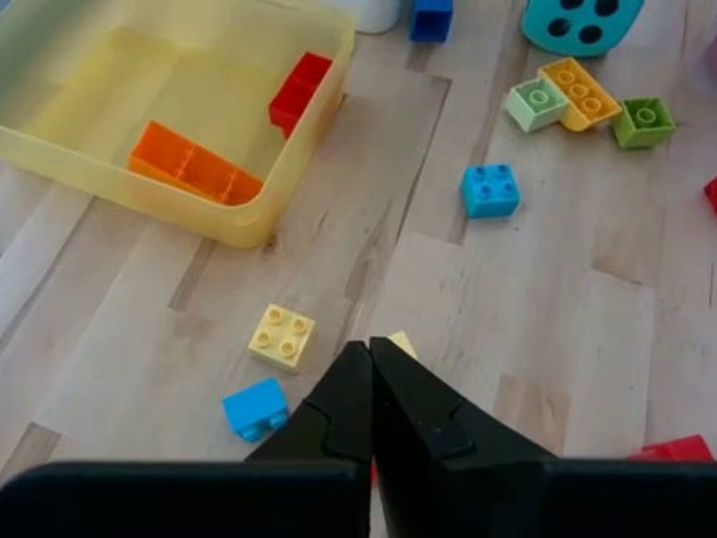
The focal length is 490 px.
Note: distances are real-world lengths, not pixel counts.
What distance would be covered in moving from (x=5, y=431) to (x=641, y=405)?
389 mm

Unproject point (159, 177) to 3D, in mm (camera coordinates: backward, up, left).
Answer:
(-305, 59, 129)

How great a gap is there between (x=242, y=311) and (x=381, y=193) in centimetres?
13.5

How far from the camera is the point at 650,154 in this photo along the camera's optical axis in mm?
391

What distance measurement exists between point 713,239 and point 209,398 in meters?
0.364

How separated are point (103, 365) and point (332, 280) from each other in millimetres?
158

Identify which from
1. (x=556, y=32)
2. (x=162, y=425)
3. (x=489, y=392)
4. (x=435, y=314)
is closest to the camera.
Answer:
(x=162, y=425)

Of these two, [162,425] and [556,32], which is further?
[556,32]

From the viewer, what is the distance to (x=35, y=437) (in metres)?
0.276

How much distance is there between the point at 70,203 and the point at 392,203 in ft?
0.791

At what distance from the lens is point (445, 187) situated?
369 mm

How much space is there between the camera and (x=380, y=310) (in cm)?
32.4

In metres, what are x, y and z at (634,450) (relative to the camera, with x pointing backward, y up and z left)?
(-0.293, -0.107, -0.161)

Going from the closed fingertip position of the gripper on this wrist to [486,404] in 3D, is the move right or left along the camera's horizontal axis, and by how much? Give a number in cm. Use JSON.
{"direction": "right", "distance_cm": 7.5}

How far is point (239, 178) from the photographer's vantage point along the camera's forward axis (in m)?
0.322

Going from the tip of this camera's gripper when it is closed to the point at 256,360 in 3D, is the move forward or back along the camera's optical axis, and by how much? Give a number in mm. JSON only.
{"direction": "forward", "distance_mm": 194}

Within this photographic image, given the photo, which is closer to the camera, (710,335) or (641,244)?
(710,335)

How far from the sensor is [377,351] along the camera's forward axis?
0.099 meters

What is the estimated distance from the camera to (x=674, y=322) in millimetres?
330

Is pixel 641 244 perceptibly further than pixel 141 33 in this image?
No

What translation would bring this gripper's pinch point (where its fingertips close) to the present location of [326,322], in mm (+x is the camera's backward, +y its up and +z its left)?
(-209, -15, 24)

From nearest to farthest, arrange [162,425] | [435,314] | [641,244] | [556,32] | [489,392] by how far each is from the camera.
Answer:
[162,425]
[489,392]
[435,314]
[641,244]
[556,32]

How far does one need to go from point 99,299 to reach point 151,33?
26.1cm

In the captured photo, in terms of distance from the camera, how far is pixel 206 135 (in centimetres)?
38.1

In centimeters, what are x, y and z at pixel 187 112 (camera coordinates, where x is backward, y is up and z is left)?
(-39.0, 12.9, 14.1)

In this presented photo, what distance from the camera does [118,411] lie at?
0.285 meters

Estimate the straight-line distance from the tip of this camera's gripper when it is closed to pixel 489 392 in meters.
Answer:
0.216
